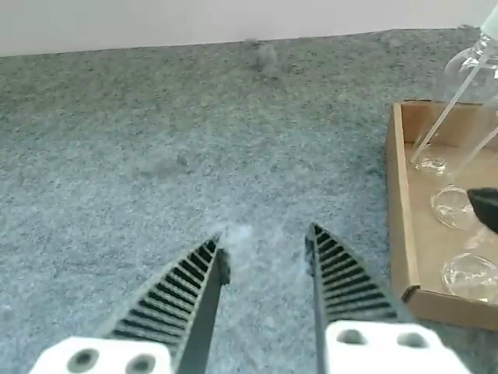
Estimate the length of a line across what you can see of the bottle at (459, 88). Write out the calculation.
Real size ≈ 3.0 cm
Opposite edges: (441, 77), (482, 103)
Apparent size = √((482 − 441)² + (103 − 77)²) = 49 px
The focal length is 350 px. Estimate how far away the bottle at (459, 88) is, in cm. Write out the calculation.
Distance from the camera = focal length × real size / apparent size = 350 × 3.0 / 49 = 21.4 cm
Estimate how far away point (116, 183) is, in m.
0.297
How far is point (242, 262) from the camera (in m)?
0.241
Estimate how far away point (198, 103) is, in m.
0.355
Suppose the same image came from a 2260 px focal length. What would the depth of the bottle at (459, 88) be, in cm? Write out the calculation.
Distance from the camera = focal length × real size / apparent size = 2260 × 3.0 / 49 = 138.4 cm
